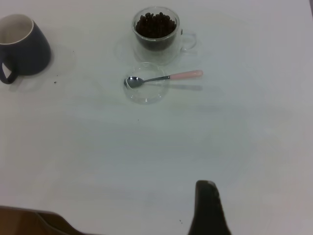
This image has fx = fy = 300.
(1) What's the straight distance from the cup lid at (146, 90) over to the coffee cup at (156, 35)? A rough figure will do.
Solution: Around 0.10 m.
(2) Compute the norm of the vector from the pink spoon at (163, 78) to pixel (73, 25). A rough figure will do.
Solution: Around 0.24 m.
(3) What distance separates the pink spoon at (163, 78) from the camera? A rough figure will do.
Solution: Around 0.57 m.
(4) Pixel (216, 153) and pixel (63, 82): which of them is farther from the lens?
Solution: Pixel (63, 82).
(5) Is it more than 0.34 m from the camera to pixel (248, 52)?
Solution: Yes.
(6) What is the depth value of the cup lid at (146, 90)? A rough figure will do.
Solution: Around 0.56 m.
